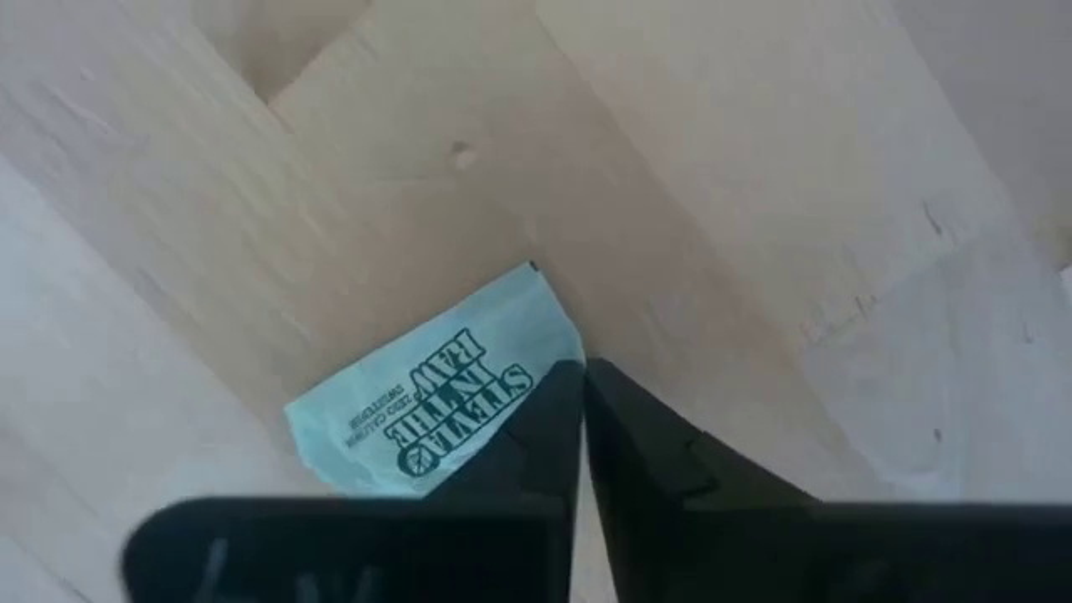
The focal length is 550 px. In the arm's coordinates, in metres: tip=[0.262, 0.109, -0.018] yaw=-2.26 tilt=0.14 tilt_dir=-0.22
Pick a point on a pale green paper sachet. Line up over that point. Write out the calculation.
Pale green paper sachet: pixel (427, 402)
Where the gripper would land: (589, 395)
Offset right in the picture ≈ -0.031 m
Offset up in the picture ≈ -0.001 m
Picture right, in the arm's axes = (cos(yaw), sin(yaw)) = (cos(-2.26), sin(-2.26)) = (-0.636, -0.772)
Picture up, in the arm's axes = (-sin(yaw), cos(yaw)) = (0.772, -0.636)
Move = offset right × picture right + offset up × picture up = -0.031 × (-0.636, -0.772) + (-0.001) × (0.772, -0.636) = (0.019, 0.025) m
Target = tip + move = (0.262, 0.109) + (0.019, 0.025) = (0.281, 0.134) m
Distance to move = √(0.019² + 0.025²) = 0.031 m
Already lined up (within 0.02 m)? 0.031 ≥ 0.02, so no
